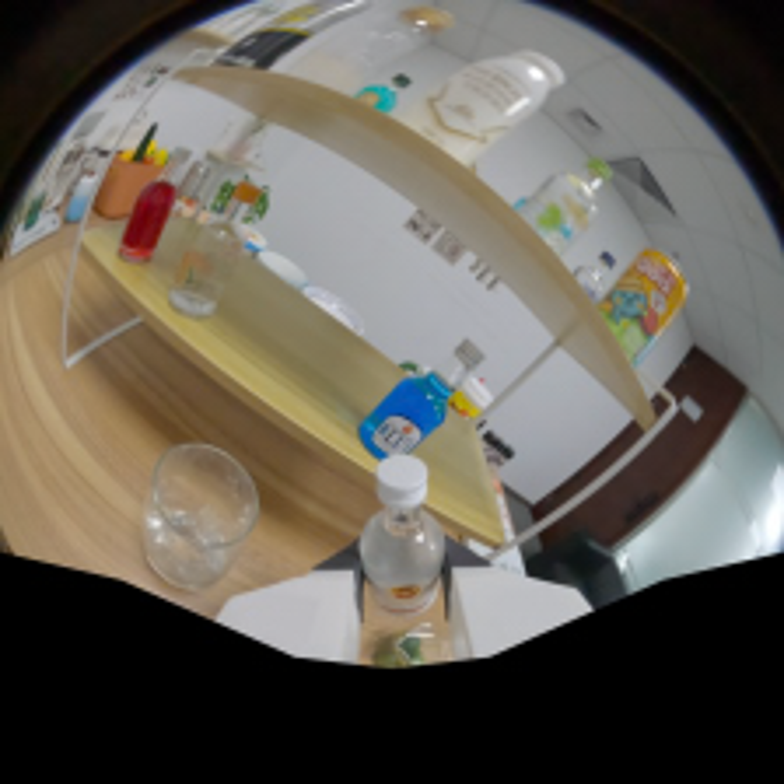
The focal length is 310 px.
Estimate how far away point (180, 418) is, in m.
0.28
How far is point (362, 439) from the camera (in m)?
0.21
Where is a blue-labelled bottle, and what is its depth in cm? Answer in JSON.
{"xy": [407, 421], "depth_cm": 19.4}
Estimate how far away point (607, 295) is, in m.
0.17
